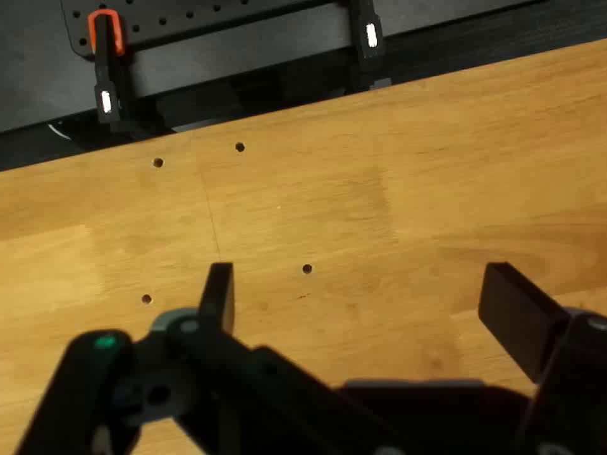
Question: Would you say the black clamp near (105, 69) sits under 300 mm away from the camera? Reply YES or NO.
Answer: NO.

Question: Which would the camera see as farther away: point (428, 423) or the table near (314, 215)?
Answer: The table near (314, 215).

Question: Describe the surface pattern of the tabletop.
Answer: Wood grain

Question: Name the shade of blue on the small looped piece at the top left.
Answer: It's orange-red, not blue.

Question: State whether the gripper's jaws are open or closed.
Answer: The gripper's jaws are open, with a wide gap between them.

